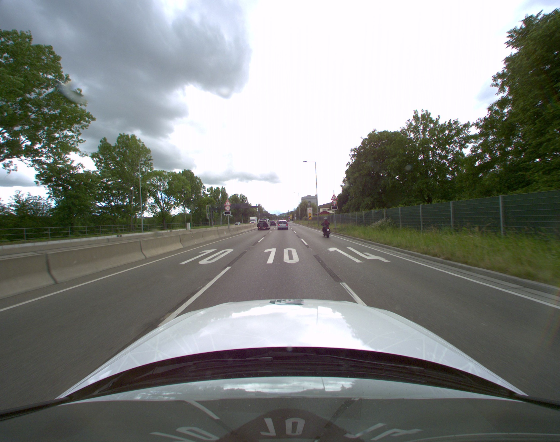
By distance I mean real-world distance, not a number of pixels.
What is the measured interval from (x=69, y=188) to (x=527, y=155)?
44.0m

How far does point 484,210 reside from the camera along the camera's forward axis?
924cm

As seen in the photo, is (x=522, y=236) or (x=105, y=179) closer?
(x=522, y=236)

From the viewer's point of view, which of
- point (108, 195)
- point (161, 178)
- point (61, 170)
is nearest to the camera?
point (61, 170)

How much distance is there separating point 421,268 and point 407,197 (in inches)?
873

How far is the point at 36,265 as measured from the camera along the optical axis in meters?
5.15

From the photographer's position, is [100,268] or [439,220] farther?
[439,220]

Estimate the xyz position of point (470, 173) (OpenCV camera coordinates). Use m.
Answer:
(15.11, -3.67, 16.93)

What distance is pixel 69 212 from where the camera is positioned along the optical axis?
85.6 ft

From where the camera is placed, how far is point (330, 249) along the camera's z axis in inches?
416

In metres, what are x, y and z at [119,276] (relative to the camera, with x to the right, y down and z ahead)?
(-4.64, 1.59, 5.92)

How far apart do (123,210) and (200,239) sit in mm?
34902

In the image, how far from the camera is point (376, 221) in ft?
60.5

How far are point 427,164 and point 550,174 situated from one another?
14146mm

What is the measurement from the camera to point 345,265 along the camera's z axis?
271 inches

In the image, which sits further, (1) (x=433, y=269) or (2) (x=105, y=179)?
(2) (x=105, y=179)

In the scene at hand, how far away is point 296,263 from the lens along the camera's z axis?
7226mm

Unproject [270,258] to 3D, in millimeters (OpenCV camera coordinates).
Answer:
(-529, 1513, 8337)

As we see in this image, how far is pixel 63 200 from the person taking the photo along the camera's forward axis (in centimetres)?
2561

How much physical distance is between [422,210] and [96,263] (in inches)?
647

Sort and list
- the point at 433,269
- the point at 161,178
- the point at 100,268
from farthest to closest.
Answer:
the point at 161,178, the point at 100,268, the point at 433,269

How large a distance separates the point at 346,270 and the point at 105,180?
38.9 meters

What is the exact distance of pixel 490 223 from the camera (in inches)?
351
